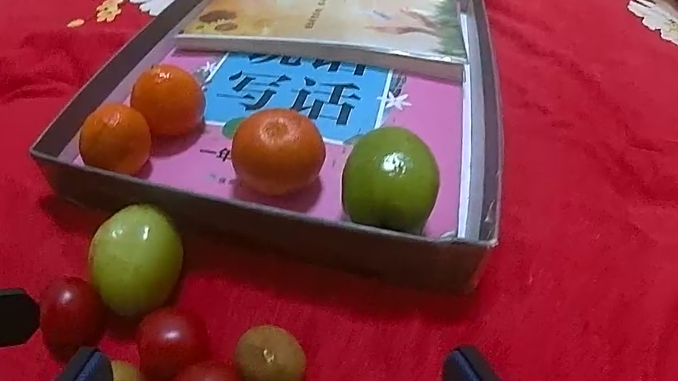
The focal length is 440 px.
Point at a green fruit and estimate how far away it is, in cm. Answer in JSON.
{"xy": [391, 178], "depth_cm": 15.6}
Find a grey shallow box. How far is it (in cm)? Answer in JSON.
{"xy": [256, 229], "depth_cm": 17.5}
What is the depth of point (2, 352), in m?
0.171
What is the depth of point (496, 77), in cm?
20.5
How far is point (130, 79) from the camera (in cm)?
26.5
